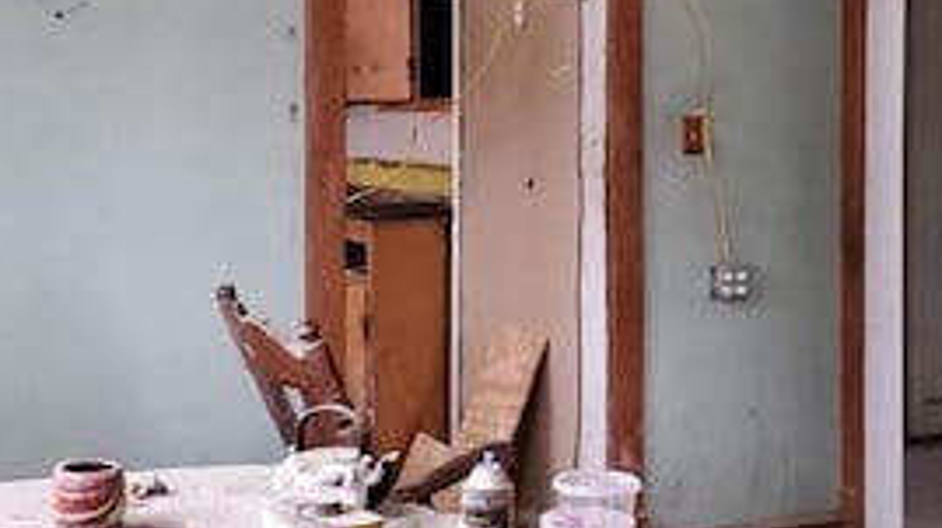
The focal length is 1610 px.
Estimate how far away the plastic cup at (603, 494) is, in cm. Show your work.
Edges: (551, 483), (643, 493)
True size ≈ 11.7 cm
Size in the image = sqrt((643 - 551)^2 + (493 - 483)^2) = 93 px
Distance = focal length * true size / size in the image = 1610 * 11.7 / 93 = 202.5 cm
